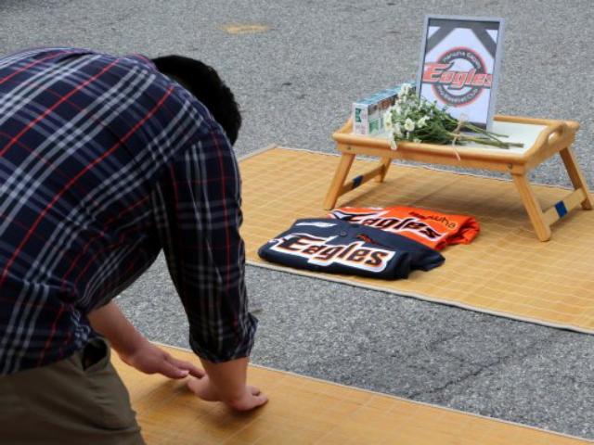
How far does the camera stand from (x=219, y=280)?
182 cm

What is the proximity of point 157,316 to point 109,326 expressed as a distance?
0.84 metres

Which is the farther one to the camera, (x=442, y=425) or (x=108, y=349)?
(x=442, y=425)

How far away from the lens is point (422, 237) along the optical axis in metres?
3.60

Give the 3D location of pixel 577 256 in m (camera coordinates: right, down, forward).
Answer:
(0.92, 0.11, 3.52)

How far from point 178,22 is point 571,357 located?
563 cm

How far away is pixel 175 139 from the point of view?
1.65m

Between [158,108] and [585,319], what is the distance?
1.82m

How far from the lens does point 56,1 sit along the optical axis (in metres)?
9.02

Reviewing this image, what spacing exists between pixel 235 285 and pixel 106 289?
8.9 inches

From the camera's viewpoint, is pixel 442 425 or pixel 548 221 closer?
pixel 442 425

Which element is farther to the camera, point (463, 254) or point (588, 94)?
point (588, 94)

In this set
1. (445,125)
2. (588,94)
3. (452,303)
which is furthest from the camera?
(588,94)

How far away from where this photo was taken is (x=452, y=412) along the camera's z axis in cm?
257

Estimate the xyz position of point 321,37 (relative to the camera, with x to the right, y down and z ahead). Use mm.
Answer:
(166, -1253, 7293)

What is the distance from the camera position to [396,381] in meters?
2.78

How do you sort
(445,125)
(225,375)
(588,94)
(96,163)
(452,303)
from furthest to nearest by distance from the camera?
1. (588,94)
2. (445,125)
3. (452,303)
4. (225,375)
5. (96,163)

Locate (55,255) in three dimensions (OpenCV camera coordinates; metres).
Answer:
(-0.35, 0.05, 1.58)

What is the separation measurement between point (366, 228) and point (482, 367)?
0.89 metres

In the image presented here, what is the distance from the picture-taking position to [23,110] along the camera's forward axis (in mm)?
1573

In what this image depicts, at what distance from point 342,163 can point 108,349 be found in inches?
90.3

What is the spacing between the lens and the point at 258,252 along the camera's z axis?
3.60 m

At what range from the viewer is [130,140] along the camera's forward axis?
63.6 inches
